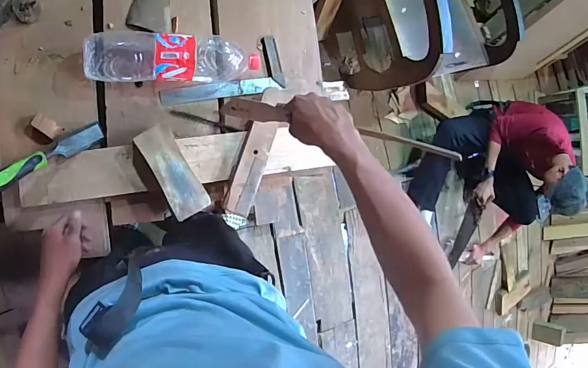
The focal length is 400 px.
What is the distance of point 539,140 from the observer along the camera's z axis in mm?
1501

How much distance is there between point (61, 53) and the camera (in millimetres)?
613

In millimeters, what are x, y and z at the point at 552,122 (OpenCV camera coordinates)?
(1136, -239, 1438)

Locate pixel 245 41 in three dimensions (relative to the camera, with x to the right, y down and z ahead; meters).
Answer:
(-0.088, -0.285, 0.766)

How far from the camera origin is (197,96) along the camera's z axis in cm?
71.5

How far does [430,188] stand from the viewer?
65.64 inches

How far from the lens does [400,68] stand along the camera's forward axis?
4.480ft

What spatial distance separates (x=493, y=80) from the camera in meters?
2.160

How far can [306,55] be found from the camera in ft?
2.709

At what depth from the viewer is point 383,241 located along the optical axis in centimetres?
45.2

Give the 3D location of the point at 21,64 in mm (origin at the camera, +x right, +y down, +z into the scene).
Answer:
(-476, -222, 572)

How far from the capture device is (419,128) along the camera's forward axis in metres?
1.834
